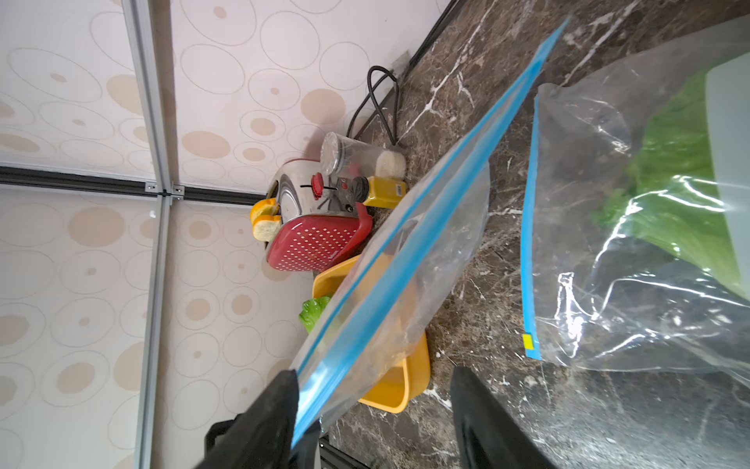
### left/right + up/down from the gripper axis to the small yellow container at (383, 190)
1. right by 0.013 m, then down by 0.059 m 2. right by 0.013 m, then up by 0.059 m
1. right by 0.013 m, then down by 0.059 m

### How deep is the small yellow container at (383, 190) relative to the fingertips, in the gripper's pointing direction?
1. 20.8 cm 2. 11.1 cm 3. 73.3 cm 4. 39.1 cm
4. 39.1 cm

